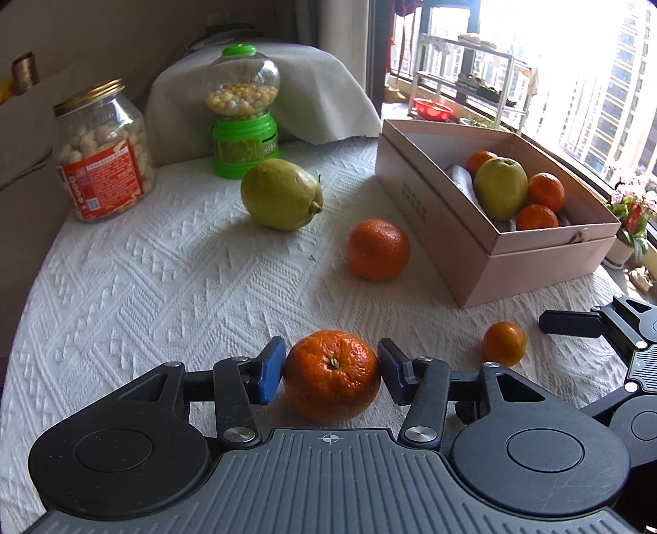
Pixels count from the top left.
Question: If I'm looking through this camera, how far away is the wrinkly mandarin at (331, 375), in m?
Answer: Its depth is about 0.118 m.

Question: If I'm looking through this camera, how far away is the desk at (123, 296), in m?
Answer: Its depth is about 0.203 m.

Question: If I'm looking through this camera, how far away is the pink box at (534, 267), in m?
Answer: Its depth is about 0.195 m.

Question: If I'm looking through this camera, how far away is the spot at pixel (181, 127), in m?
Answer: Its depth is about 0.322 m.

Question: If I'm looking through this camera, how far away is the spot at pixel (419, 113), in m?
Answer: Its depth is about 2.240 m.

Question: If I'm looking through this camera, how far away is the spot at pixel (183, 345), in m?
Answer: Its depth is about 0.179 m.

